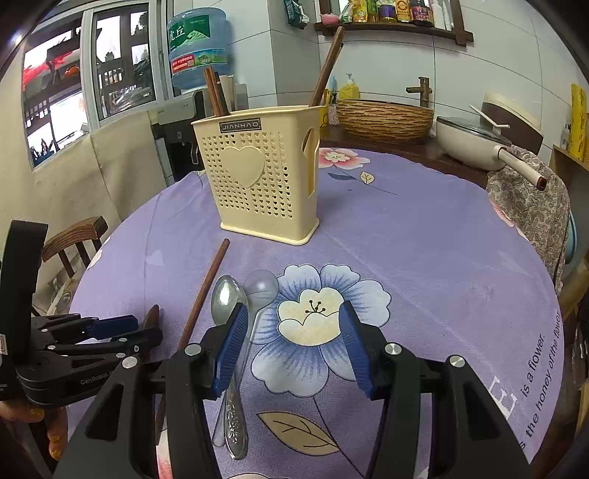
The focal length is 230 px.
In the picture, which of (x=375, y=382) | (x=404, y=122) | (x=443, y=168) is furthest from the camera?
(x=404, y=122)

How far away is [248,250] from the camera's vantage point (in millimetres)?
270

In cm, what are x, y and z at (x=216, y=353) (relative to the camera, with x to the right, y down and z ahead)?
(-3.0, 4.1, 7.7)

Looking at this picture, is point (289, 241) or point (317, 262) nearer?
point (317, 262)

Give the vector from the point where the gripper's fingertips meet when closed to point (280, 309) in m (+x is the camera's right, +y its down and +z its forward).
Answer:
(-0.013, 0.019, 0.071)

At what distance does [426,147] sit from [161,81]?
121.6 cm

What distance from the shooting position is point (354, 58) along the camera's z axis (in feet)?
2.623

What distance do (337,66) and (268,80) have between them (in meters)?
0.434

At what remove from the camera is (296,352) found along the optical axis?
0.165 metres

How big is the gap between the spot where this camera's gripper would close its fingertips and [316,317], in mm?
69

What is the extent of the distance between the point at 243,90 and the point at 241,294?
95.5cm

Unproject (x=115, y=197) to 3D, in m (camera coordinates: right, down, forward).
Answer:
(-0.796, -0.225, 0.757)

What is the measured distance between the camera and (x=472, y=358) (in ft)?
0.410

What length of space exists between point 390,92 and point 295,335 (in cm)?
114.4

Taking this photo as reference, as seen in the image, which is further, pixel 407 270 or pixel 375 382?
pixel 407 270

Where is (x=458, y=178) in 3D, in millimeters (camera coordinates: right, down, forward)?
(368, -155, 390)

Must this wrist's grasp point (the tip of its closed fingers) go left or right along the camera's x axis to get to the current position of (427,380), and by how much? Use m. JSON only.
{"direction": "right", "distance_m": 0.048}

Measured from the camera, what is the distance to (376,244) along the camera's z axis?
0.259m

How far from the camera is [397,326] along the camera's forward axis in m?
0.170

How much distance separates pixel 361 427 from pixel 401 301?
0.119m

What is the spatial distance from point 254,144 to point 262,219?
94mm

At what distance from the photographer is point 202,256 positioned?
0.880ft

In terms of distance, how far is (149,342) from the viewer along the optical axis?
0.152m

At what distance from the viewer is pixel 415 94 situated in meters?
0.762

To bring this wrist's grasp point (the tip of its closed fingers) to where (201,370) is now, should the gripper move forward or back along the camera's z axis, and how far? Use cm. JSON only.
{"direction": "back", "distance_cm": 5.9}

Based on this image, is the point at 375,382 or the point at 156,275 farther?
the point at 156,275

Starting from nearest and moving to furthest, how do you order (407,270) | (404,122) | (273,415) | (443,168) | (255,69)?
(273,415) → (407,270) → (443,168) → (404,122) → (255,69)
